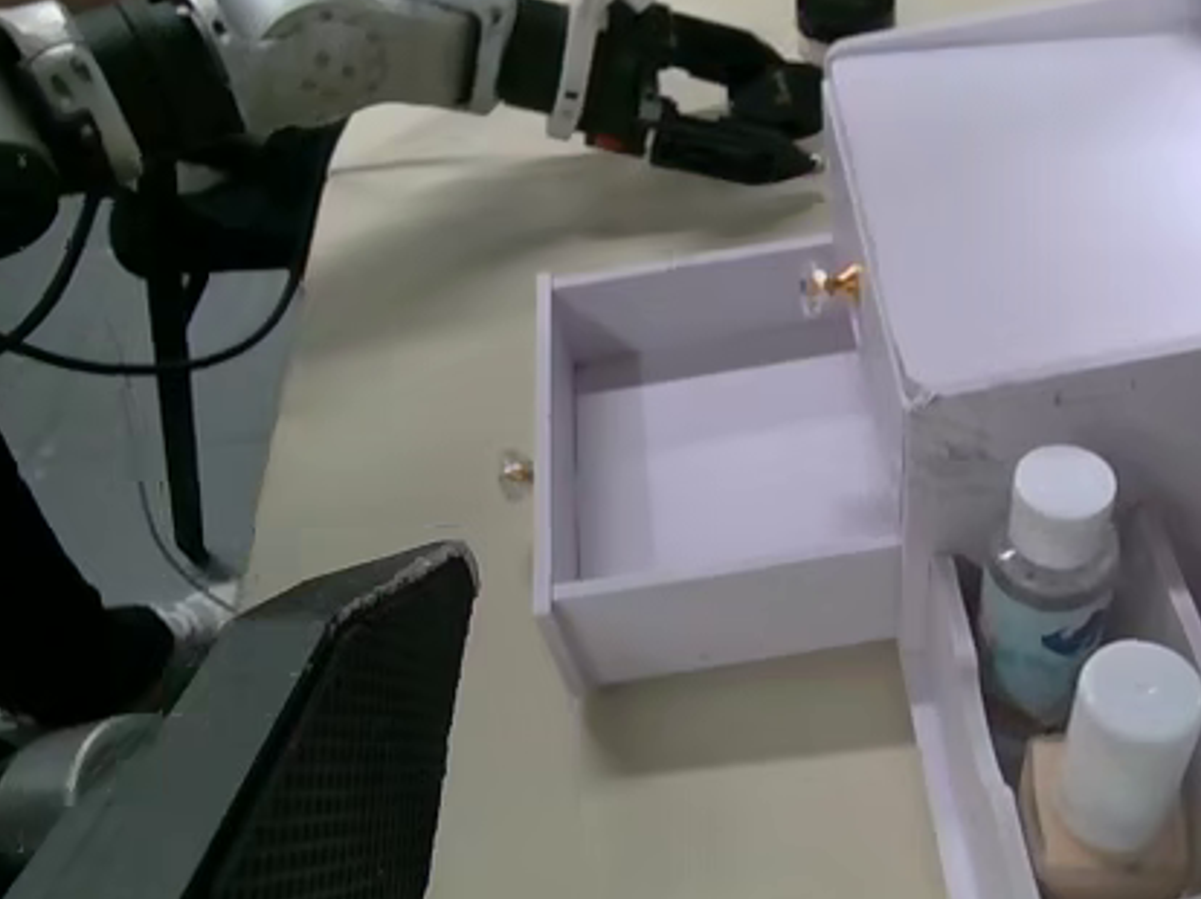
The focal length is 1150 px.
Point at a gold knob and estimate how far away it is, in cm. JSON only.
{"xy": [517, 468], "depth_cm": 38.2}
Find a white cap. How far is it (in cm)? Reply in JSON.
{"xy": [1135, 720], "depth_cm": 21.1}
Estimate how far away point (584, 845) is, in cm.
32.7
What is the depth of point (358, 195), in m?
0.540
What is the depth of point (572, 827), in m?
0.330
